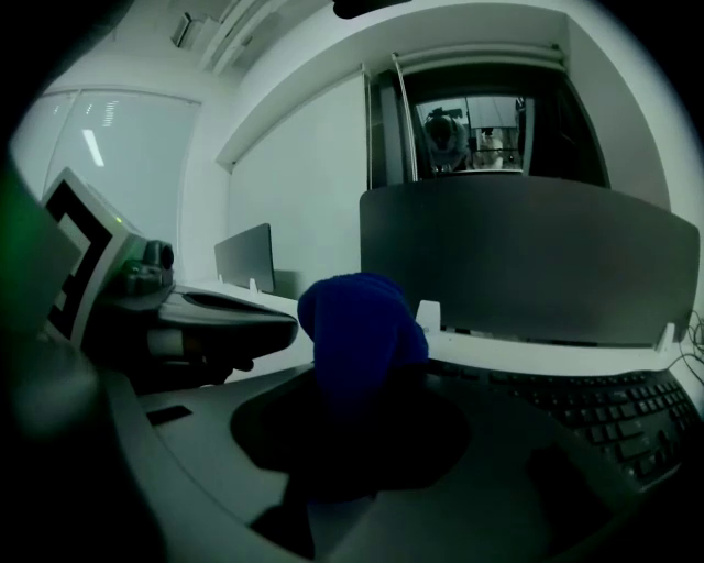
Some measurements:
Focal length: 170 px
<question>Could you tell me how far apart the point at (213, 235) and the cloth @ (356, 324) really are, in centimeters? A rough figure will do. Number only.</question>
<answer>158</answer>
<question>Depth estimate for the point at (408, 240), please. I need it in centimeters. A rough figure will do. Number only.</question>
<answer>26</answer>
<question>Estimate the camera's range to the cloth @ (356, 324). I need it in centimeters. A rough figure will do. Number only.</question>
<answer>7</answer>
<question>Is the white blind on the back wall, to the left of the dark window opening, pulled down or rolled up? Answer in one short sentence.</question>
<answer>The blind is pulled down.</answer>
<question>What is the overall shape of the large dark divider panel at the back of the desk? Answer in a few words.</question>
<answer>Rectangular with rounded corners</answer>
<question>I want the one farther from the camera, the point at (459, 323) or the point at (475, 238).</question>
<answer>point at (459, 323)</answer>
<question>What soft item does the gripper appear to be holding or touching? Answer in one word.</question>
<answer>Cloth</answer>
